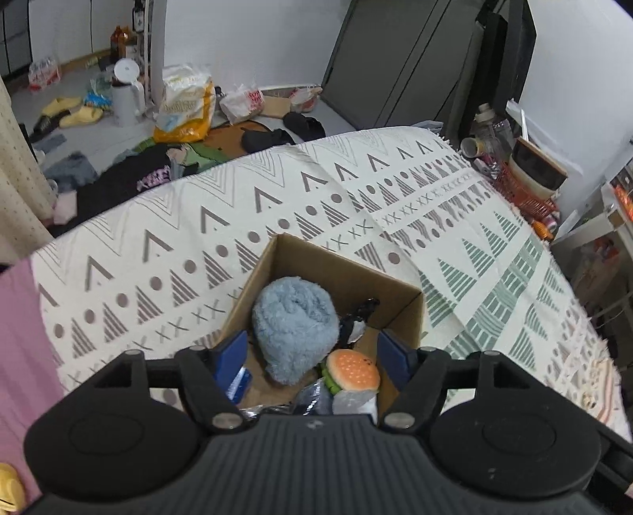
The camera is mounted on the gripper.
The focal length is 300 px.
Which one is deeper in the image, the patterned bedspread seen at (x=158, y=254) or the open cardboard box seen at (x=408, y=293)?

patterned bedspread

Which one is deeper in the image, the burger toy seen at (x=353, y=370) or the surface at (x=217, y=255)?

surface at (x=217, y=255)

Which one is deeper in the image, the surface at (x=277, y=141) or the surface at (x=103, y=297)?

surface at (x=277, y=141)

